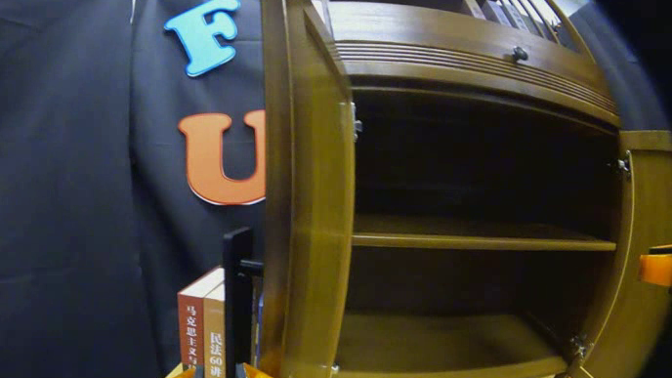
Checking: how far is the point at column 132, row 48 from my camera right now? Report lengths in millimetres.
Maybe 698 millimetres.
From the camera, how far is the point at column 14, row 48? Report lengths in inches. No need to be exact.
That's 14 inches.
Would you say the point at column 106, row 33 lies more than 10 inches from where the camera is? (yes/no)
yes
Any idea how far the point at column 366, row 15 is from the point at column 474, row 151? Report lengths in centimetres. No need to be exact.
About 42 centimetres, straight-line.
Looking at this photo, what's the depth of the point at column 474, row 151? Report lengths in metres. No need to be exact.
Looks like 0.66 metres.
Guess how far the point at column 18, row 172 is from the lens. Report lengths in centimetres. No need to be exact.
The point at column 18, row 172 sits about 40 centimetres away.
